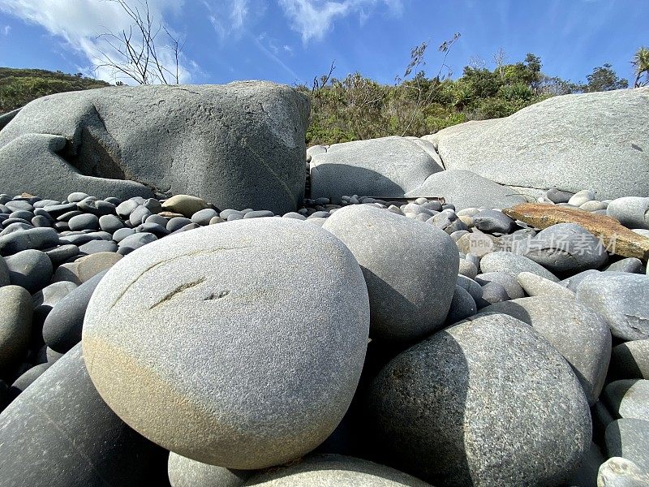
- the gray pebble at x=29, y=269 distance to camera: 1.245 m
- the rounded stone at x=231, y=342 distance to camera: 0.705 m
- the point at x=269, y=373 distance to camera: 0.697 m
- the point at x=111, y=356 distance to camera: 0.717 m
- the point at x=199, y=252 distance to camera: 0.789 m
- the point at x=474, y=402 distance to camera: 0.797 m
